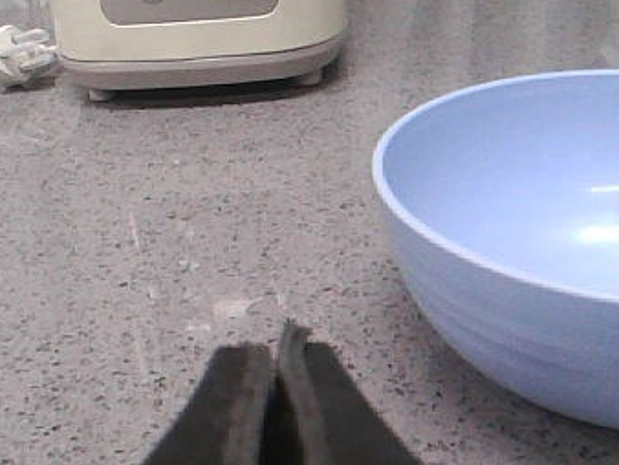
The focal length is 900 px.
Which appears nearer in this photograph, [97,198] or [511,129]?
[511,129]

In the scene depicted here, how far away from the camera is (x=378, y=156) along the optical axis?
23.4cm

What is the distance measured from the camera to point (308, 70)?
44.1 cm

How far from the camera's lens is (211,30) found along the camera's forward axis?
417 millimetres

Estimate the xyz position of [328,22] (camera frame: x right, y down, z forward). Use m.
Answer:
(0.009, -0.102, 0.434)

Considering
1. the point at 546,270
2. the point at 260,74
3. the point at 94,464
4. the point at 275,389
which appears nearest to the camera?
the point at 275,389

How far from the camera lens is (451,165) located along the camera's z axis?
27.0cm

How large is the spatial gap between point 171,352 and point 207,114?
19.7 centimetres

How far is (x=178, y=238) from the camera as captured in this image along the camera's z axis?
0.321 meters

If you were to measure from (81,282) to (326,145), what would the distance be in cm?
13.6

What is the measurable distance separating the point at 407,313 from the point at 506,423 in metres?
0.054

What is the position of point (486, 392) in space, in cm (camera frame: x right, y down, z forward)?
(4.6, 4.1, 23.7)

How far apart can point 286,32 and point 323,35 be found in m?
0.021

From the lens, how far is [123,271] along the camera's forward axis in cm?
30.2

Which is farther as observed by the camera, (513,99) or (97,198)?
(97,198)

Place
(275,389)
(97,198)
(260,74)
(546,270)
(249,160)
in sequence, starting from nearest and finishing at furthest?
(275,389)
(546,270)
(97,198)
(249,160)
(260,74)

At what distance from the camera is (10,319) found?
0.918 feet

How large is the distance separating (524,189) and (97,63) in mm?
232

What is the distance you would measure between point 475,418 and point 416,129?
82mm

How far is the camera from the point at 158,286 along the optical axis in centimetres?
29.3

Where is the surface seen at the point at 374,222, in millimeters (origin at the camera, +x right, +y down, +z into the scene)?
(23, -4, 325)

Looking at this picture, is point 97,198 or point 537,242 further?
point 97,198

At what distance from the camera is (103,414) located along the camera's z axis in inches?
9.30
